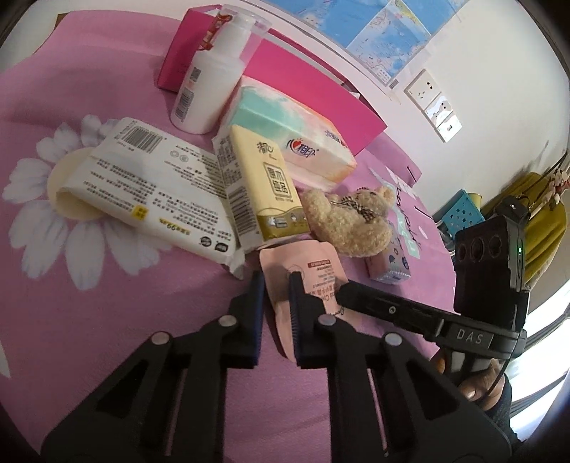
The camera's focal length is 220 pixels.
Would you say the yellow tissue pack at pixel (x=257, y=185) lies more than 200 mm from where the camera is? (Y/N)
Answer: N
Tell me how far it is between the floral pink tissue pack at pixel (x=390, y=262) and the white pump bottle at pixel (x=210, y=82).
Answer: 216 mm
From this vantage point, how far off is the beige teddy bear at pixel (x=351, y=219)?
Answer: 163 mm
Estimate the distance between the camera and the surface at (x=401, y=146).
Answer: 510 mm
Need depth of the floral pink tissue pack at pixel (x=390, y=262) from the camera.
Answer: 181 mm
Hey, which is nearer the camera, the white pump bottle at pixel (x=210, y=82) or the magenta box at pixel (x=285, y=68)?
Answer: the white pump bottle
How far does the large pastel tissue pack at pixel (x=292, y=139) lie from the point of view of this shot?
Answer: 163 mm
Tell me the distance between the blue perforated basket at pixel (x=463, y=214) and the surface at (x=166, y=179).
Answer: 990 mm
